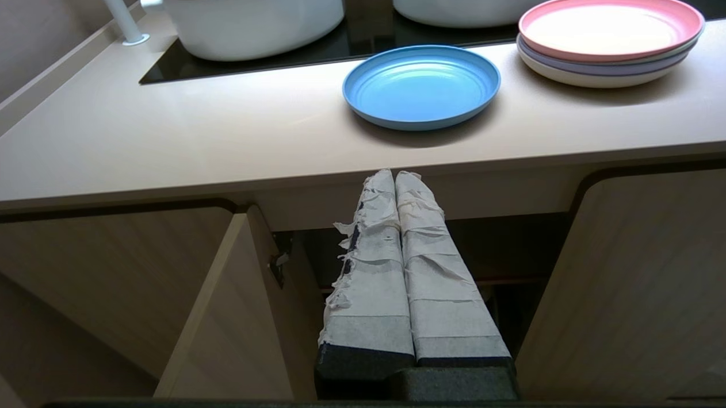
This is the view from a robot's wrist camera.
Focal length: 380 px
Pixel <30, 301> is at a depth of 0.643 m.
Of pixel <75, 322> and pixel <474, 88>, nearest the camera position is pixel <474, 88>.
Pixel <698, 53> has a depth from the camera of 0.483 m.
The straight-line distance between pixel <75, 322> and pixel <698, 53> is 1.103 m.
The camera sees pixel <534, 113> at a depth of 0.439 m.
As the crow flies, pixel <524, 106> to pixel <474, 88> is 0.065 m.
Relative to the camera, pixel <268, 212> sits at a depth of 0.462 m.
